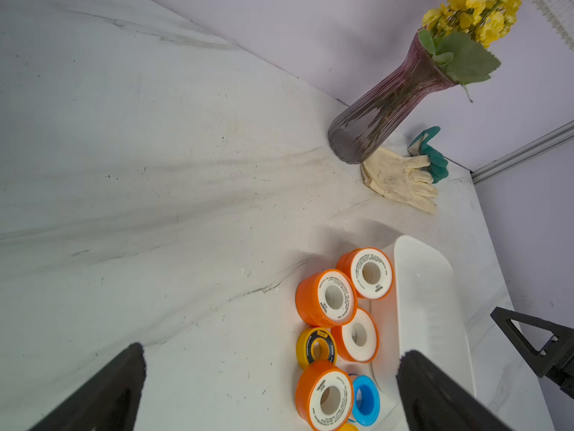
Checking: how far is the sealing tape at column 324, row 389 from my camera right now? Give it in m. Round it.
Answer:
About 0.30 m from the camera.
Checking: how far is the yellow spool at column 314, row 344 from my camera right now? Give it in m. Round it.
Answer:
About 0.34 m from the camera.
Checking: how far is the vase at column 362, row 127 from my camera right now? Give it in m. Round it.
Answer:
About 0.46 m from the camera.
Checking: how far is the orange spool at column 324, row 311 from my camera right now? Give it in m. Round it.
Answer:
About 0.33 m from the camera.
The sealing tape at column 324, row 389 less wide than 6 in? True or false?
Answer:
True
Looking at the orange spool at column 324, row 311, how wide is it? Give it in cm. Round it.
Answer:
Around 9 cm, I'd say.
